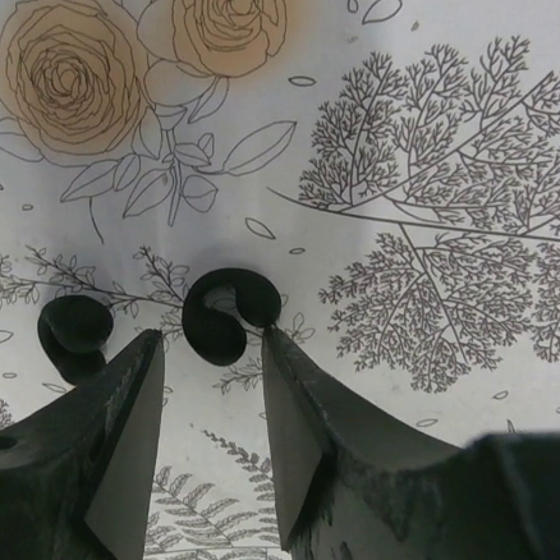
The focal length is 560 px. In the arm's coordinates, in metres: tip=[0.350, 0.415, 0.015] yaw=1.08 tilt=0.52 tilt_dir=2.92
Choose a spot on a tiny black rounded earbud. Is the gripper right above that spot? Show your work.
Tiny black rounded earbud: pixel (76, 322)
Going straight down, the gripper lands at: (211, 342)
Error right in the picture ≈ -0.037 m
Error up in the picture ≈ 0.005 m
Picture right, in the arm's axes = (cos(yaw), sin(yaw)) = (cos(1.08), sin(1.08)) = (0.471, 0.882)
Picture up, in the arm's axes = (-sin(yaw), cos(yaw)) = (-0.882, 0.471)
Move = error right × picture right + error up × picture up = -0.037 × (0.471, 0.882) + 0.005 × (-0.882, 0.471) = (-0.022, -0.030) m
Goal = tip + move = (0.350, 0.415) + (-0.022, -0.030) = (0.328, 0.385) m
Distance to move = √((-0.022)² + (-0.030)²) = 0.037 m
Lined up (within 0.02 m)? 0.037 ≥ 0.02, so no
